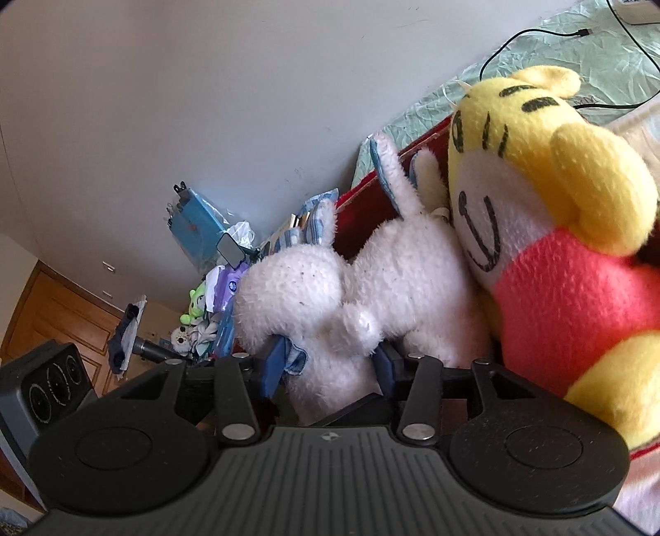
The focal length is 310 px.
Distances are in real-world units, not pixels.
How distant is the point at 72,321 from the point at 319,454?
2661mm

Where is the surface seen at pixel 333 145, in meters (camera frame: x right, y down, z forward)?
(0.002, -0.265, 0.638)

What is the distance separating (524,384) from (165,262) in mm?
1374

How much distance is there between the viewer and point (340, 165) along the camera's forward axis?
0.680m

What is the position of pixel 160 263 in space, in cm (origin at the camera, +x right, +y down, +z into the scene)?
(-76.7, -1.5, 121.5)

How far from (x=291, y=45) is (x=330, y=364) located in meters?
0.555

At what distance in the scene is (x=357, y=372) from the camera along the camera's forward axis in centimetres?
12.6

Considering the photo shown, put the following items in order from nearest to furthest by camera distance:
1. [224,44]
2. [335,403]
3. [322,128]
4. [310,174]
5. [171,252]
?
[335,403] < [224,44] < [322,128] < [310,174] < [171,252]

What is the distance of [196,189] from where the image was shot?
80.6cm

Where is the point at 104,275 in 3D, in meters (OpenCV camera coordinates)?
(-1.386, 0.055, 1.482)

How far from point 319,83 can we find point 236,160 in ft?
0.983

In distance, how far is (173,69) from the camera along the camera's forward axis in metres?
0.493

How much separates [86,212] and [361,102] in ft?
3.888

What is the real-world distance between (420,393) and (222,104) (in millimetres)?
682

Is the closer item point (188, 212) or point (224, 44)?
point (224, 44)

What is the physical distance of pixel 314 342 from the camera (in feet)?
0.430

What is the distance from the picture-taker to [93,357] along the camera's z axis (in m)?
1.760

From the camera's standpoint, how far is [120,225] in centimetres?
101.4

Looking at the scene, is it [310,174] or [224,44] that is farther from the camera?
[310,174]

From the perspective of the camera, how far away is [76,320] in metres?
1.743

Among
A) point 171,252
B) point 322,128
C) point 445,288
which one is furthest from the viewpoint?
point 171,252

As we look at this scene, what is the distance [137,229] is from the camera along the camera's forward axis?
1020mm

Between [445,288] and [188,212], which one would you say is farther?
[188,212]
